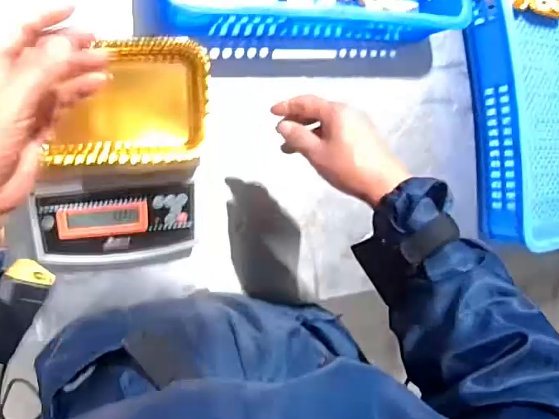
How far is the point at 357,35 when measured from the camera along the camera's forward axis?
2.191ft

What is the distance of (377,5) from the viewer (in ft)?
2.192

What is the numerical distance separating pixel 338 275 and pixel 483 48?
1.379 ft

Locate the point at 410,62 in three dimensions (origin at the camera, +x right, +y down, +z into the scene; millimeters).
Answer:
(200, -213, 715)

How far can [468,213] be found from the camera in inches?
29.42

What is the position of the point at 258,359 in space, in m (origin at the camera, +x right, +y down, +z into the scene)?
(-0.014, 0.114, 0.377)

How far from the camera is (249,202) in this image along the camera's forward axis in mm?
637

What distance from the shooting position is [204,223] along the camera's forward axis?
0.637m

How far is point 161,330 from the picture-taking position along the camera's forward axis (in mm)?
393

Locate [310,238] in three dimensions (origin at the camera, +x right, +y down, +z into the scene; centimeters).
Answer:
(4.1, 3.8, 67.6)

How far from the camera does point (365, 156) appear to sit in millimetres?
444

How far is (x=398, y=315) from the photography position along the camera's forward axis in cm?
42.9

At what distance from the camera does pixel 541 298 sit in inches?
73.98
